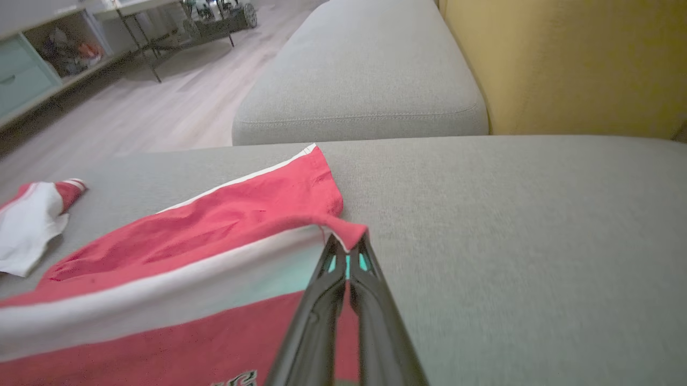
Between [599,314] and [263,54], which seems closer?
[599,314]

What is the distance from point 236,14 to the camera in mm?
2366

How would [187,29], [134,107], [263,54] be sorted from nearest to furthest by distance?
[134,107] → [263,54] → [187,29]

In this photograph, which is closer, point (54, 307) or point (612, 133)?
point (54, 307)

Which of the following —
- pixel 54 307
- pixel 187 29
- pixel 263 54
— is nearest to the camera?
pixel 54 307

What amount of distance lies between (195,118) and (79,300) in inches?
54.19

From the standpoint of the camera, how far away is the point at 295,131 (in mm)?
559

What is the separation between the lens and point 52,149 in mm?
1388

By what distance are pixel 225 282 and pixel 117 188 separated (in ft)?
1.056

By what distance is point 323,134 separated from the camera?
1.806 feet

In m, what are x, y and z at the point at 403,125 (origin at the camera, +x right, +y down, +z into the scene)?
(0.118, -0.131, 0.525)

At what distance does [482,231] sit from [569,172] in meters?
0.145

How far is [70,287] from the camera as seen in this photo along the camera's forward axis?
212 mm

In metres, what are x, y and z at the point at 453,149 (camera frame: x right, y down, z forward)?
(0.145, -0.055, 0.350)

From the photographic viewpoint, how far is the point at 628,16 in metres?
0.318

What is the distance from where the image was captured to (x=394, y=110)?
522 mm

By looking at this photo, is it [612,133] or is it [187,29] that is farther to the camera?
[187,29]

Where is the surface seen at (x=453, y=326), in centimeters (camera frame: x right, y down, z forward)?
(8.3, 10.2, 20.0)

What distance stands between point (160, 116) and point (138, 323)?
63.08 inches

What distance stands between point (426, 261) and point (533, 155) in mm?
212

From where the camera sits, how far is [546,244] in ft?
0.778

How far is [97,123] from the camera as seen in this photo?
152.7 cm

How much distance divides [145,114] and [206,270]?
1.717 meters
